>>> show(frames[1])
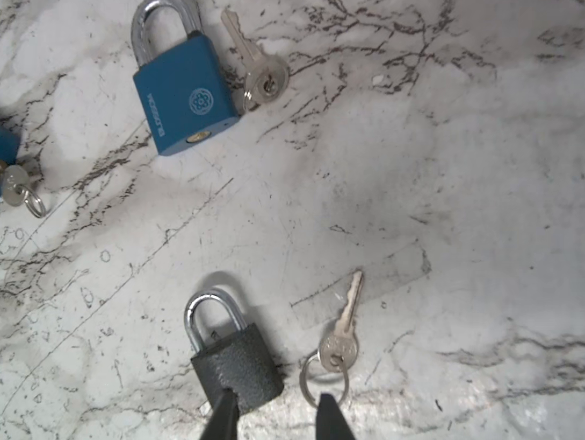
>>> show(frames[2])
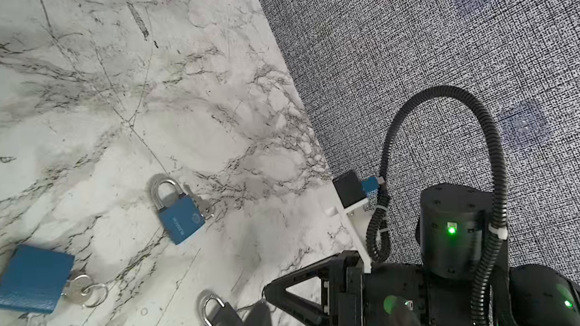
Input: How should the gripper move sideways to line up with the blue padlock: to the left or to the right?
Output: left
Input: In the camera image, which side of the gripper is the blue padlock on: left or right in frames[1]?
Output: left
